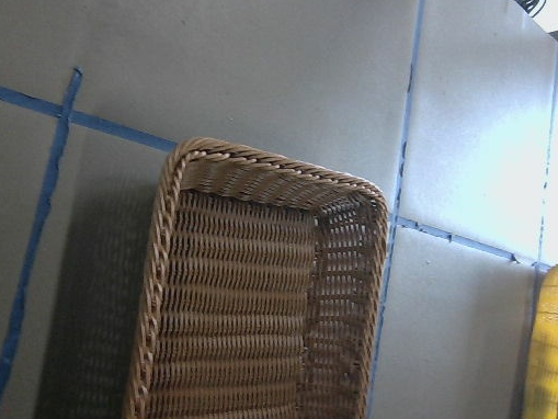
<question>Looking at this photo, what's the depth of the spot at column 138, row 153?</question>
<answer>~403 mm</answer>
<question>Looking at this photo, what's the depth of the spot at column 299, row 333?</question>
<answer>~507 mm</answer>
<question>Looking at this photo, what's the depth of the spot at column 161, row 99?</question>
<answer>~418 mm</answer>
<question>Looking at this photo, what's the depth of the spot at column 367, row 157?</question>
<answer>~589 mm</answer>
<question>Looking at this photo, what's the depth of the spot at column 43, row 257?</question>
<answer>~354 mm</answer>
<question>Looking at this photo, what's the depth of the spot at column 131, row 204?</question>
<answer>~397 mm</answer>
